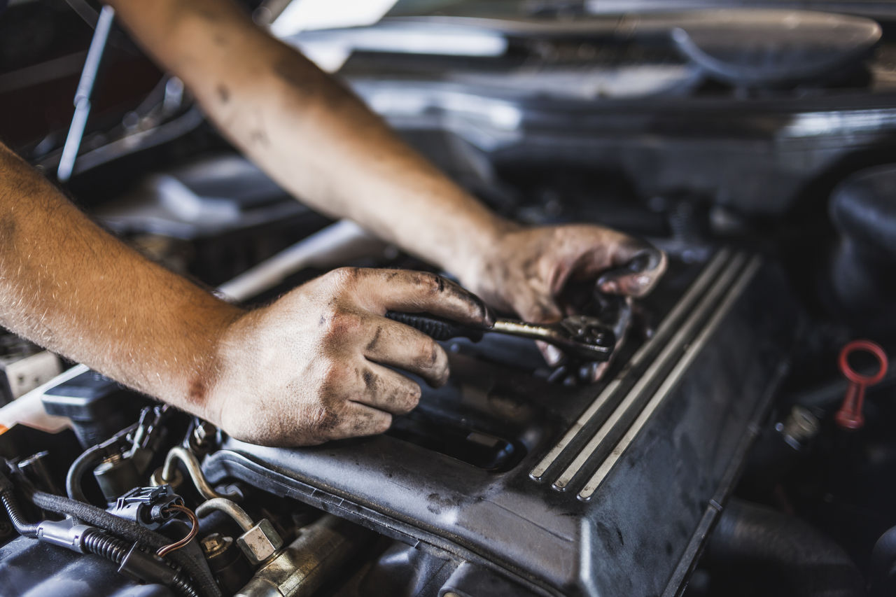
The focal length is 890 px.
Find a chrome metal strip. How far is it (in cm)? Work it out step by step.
Location: (670, 380)
Endpoints: (582, 498), (760, 260)
Apparent span = sqrt((760 - 582)**2 + (498 - 260)**2) = 297 px
True span ~ 18.6 cm
Depth = focal length * true span / apparent span = 890 * 18.6 / 297 = 55.7 cm
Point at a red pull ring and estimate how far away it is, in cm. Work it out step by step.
Location: (857, 383)
Endpoints: (847, 428), (868, 340)
Apparent span = sqrt((868 - 847)**2 + (428 - 340)**2) = 90 px
True span ~ 6.4 cm
Depth = focal length * true span / apparent span = 890 * 6.4 / 90 = 63.3 cm
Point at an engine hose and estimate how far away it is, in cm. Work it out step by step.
Location: (127, 533)
Endpoints: (32, 488), (220, 593)
Apparent span = sqrt((220 - 32)**2 + (593 - 488)**2) = 215 px
True span ~ 11.0 cm
Depth = focal length * true span / apparent span = 890 * 11.0 / 215 = 45.5 cm
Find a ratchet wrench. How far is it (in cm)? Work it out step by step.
Location: (556, 334)
Endpoints: (386, 315), (614, 340)
Apparent span = sqrt((614 - 386)**2 + (340 - 315)**2) = 229 px
True span ~ 13.6 cm
Depth = focal length * true span / apparent span = 890 * 13.6 / 229 = 52.9 cm
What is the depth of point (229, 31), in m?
0.723
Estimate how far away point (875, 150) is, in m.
0.685
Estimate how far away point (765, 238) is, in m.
0.758
